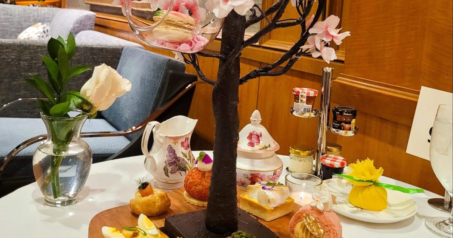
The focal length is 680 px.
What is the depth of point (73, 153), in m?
1.025
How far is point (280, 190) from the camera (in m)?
0.970
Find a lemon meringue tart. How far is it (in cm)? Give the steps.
Pixel: (267, 200)
Opposite edges: (239, 199), (293, 202)
Size in the image = sqrt((293 - 239)**2 + (202 - 199)**2) = 54 px
True size ~ 7.7 cm
Distance from the camera = focal length * true size / size in the image = 680 * 7.7 / 54 = 97.0 cm
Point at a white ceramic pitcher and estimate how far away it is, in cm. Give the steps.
Pixel: (169, 151)
Opposite edges: (165, 188), (174, 116)
Size in the image = sqrt((174 - 165)**2 + (188 - 116)**2) = 73 px
True size ~ 11.5 cm
Distance from the camera = focal length * true size / size in the image = 680 * 11.5 / 73 = 107.1 cm
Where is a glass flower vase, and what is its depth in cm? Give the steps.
Pixel: (62, 160)
Opposite edges: (58, 206), (65, 117)
Size in the image = sqrt((65 - 58)**2 + (206 - 117)**2) = 89 px
True size ~ 13.3 cm
Distance from the camera = focal length * true size / size in the image = 680 * 13.3 / 89 = 101.6 cm
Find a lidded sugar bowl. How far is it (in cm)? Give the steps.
Pixel: (256, 154)
Opposite edges: (256, 109), (258, 181)
Size in the image = sqrt((258 - 256)**2 + (181 - 109)**2) = 72 px
True size ~ 11.3 cm
Distance from the camera = focal length * true size / size in the image = 680 * 11.3 / 72 = 106.7 cm
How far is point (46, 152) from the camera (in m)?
1.023
